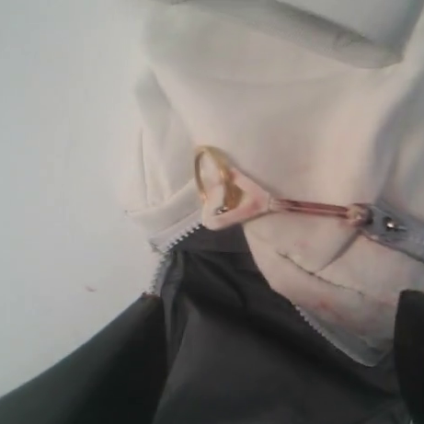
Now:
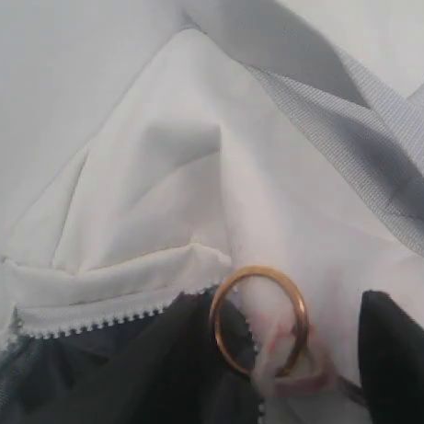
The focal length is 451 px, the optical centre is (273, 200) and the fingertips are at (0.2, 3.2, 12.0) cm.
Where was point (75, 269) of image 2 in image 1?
[161, 201]
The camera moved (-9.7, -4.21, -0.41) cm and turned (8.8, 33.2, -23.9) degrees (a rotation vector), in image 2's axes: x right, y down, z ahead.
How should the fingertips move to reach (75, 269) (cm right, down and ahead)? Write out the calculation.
Match in image 1: (161, 201)
Lens distortion: small
Without the rotation = (161, 201) rotated by (-8.8, -33.2, 23.9) degrees = (-207, 150)
Shift in x = -207 − 75 = -282 px
Pixels from centre = -207 − 273 = -480 px
Depth = (focal length × move right − pixels from centre × move ahead) / shift = (451 × (-9.7) − (-480) × (-0.41)) / (-282) = (-4374.7 − 196.8) / (-282) = -4571.5 / (-282) = 16.2 cm
Right of the camera = (x − centre x) × depth / focal length = (75 − 273) × 16.2 / 451 = -7.1 cm
Down from the camera = (y − centre y) × depth / focal length = (269 − 200) × 16.2 / 451 = 2.5 cm
Offset = (right, down, depth) − fingertips = (-7.1, 2.5, 16.2) − (0.2, 3.2, 12.0) = (-7.3, -0.7, 4.2) cm
Between the fingers? no
